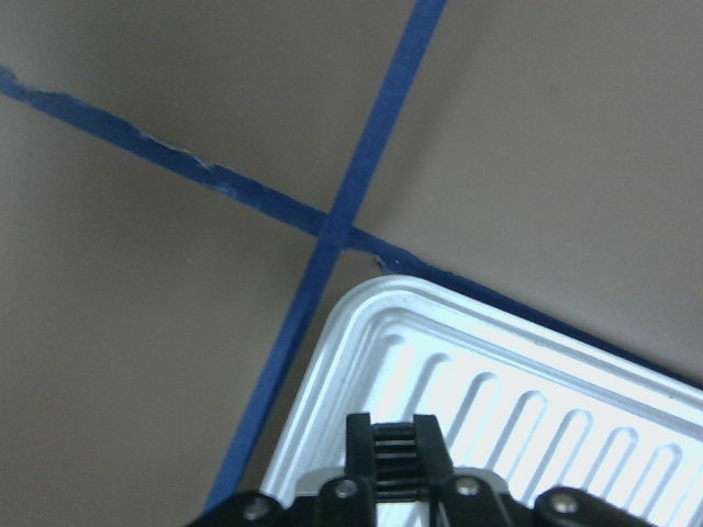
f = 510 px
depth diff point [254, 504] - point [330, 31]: -96 millimetres
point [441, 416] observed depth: 226 millimetres
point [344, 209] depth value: 214 millimetres
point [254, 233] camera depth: 216 millimetres
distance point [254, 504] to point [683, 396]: 202 millimetres
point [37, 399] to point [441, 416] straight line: 183 millimetres
